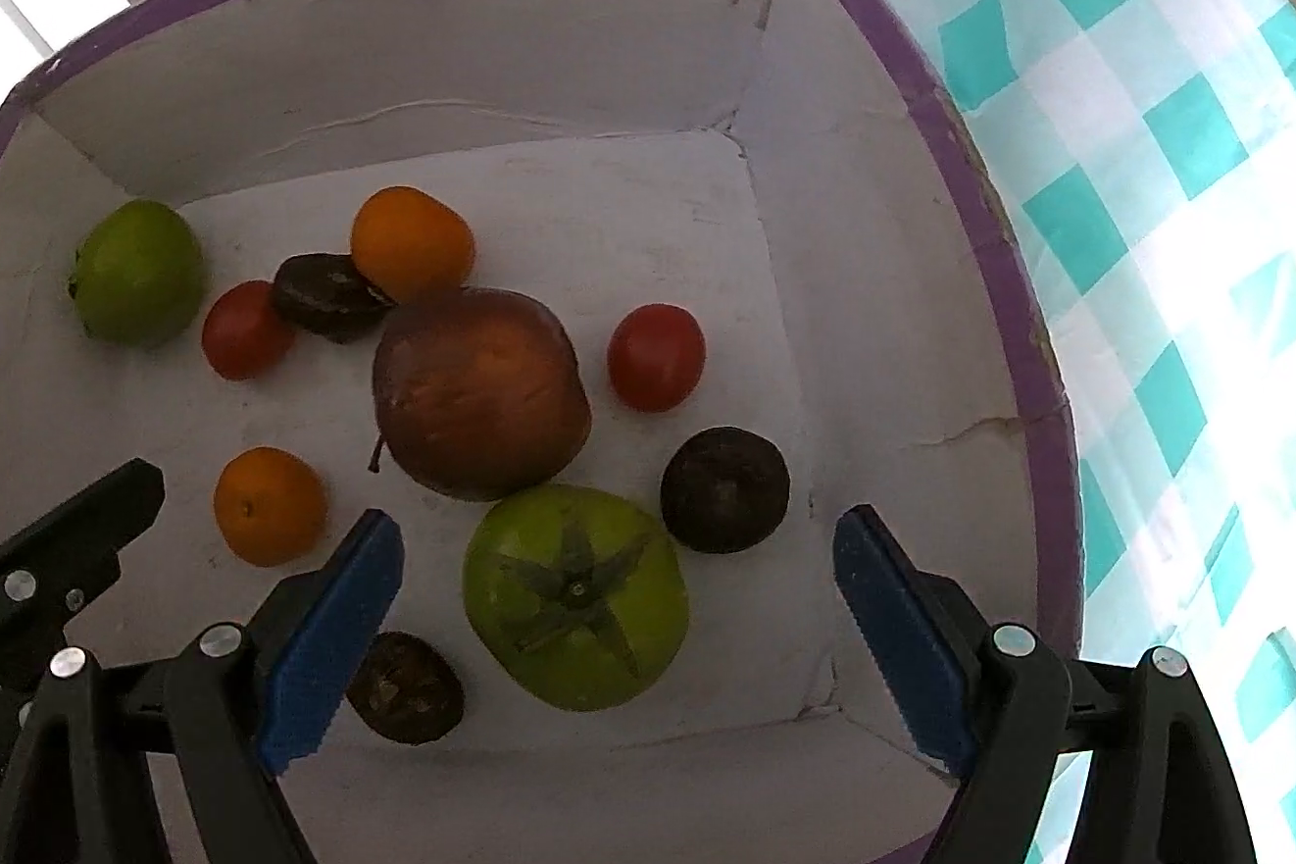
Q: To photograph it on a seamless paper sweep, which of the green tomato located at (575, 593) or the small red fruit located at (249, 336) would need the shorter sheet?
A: the small red fruit
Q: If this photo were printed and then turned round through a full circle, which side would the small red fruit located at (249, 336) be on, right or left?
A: left
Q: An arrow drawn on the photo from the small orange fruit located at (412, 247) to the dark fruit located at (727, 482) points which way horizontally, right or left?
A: right
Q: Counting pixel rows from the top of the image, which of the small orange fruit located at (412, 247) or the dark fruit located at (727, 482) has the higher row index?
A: the dark fruit
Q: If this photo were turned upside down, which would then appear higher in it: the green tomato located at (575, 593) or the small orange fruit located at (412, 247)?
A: the green tomato
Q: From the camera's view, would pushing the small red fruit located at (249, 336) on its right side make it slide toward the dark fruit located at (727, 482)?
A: no
